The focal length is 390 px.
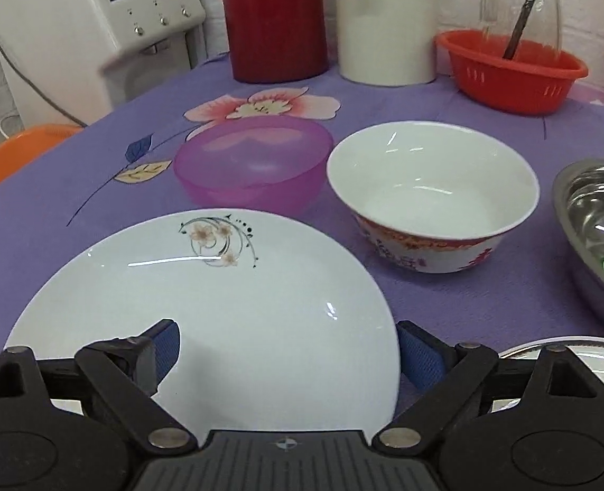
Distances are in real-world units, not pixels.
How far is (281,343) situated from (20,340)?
0.380 ft

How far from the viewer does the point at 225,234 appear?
7.93 inches

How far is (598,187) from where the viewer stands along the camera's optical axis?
0.623ft

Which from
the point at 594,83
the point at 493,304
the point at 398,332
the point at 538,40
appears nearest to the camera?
the point at 398,332

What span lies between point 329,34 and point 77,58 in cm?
40.1

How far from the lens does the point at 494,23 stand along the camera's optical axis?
0.339 metres

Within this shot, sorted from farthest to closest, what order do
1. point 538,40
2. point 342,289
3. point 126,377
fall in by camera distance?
point 538,40
point 342,289
point 126,377

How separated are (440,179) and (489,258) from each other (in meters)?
0.057

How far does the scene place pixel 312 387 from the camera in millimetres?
136

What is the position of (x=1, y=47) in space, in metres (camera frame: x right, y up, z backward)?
(-0.631, 0.409, -0.568)

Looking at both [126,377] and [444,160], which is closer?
[126,377]

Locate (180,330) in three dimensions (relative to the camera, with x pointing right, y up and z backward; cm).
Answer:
(-5.4, -3.9, -16.9)

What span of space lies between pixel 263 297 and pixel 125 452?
0.406 ft

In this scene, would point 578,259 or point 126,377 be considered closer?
point 126,377

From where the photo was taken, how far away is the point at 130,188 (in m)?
0.293

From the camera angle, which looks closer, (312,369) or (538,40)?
(312,369)

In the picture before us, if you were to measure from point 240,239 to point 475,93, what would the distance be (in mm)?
322

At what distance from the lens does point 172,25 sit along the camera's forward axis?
1.772 ft

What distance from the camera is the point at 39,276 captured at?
223mm

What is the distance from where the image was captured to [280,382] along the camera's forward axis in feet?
0.468

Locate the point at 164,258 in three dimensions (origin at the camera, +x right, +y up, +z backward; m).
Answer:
(-0.069, -0.007, -0.189)

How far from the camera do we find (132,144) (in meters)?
0.354

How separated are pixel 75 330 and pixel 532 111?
435mm
